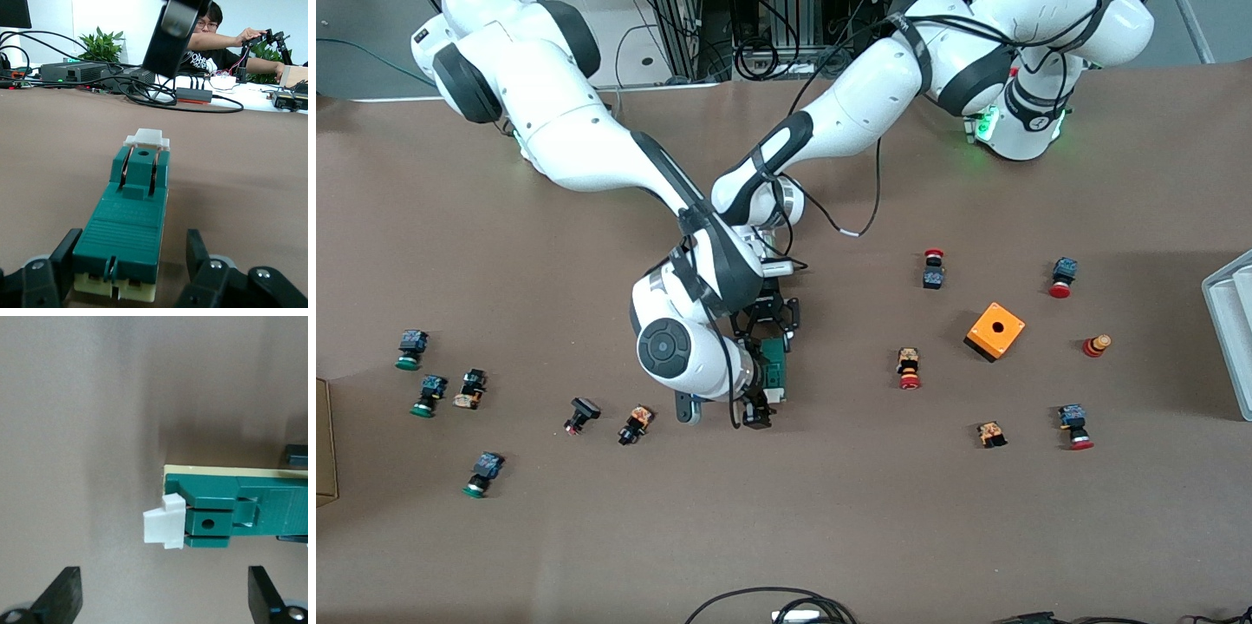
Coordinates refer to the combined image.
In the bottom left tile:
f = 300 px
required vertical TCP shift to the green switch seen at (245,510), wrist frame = Up by 2.4 centimeters
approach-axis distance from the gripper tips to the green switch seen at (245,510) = 5.0 centimeters
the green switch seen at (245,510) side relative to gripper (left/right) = Right
